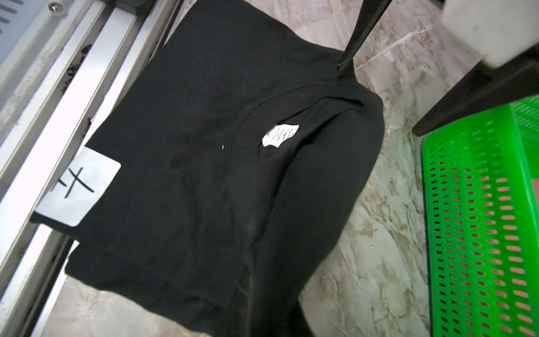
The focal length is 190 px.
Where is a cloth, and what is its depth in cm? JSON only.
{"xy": [212, 204], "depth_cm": 16.8}
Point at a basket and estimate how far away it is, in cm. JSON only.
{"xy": [481, 152], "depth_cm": 18.2}
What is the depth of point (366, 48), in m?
0.274
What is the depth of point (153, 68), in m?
0.185
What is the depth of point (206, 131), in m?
0.181
